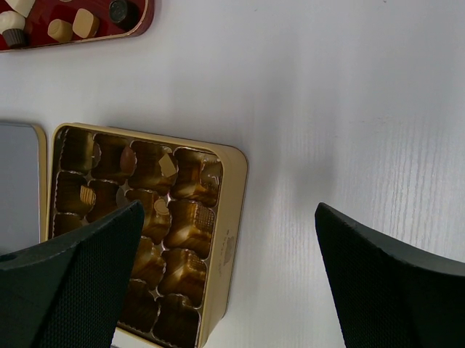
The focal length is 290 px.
Which way would a fan aimed from the lid at x=23, y=148 at the chocolate at x=129, y=19 push the air, right or left as seen by the camera? Return JSON.
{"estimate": "right"}

To tow the lid at x=23, y=148 over to the chocolate at x=129, y=19, which way should the robot drag it, right or left? Return JSON.
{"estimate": "right"}

If I pad the canvas so the small red tray at x=49, y=12 ends up centred, which side needs no padding, left or right? Return JSON.
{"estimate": "right"}

Which way should the gripper drift, right or left, to steer clear of the square gold tin at x=105, y=167? Return JSON.
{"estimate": "right"}

